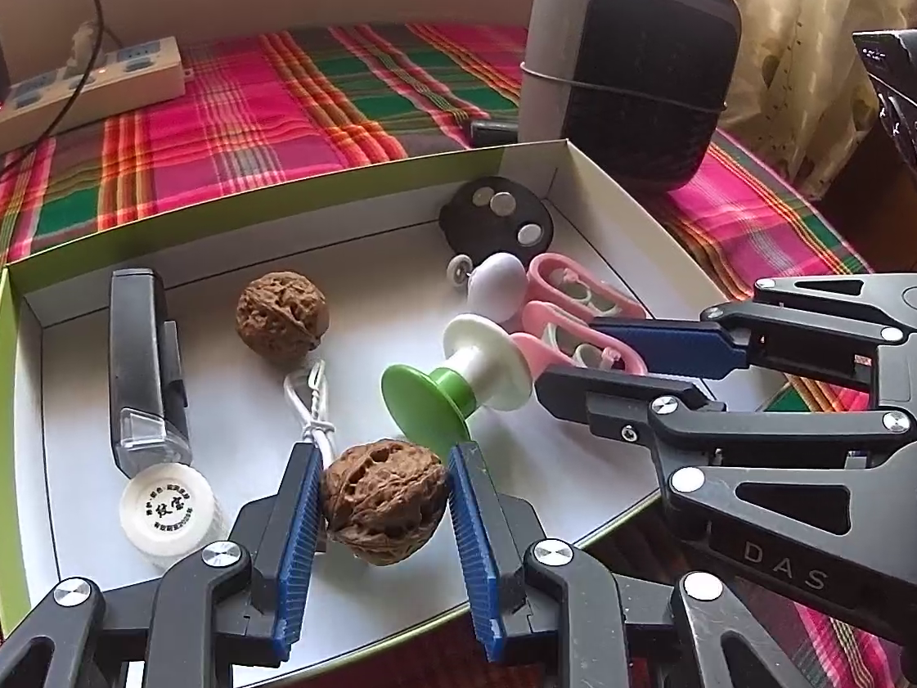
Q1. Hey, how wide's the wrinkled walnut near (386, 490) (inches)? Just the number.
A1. 1.1

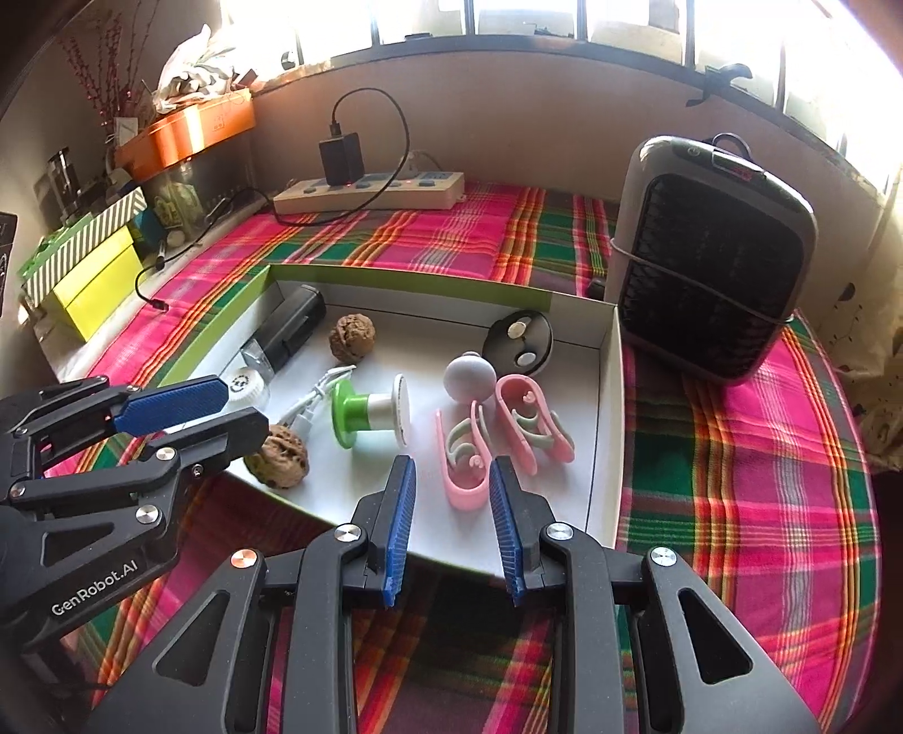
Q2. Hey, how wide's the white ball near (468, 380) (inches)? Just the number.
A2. 1.0

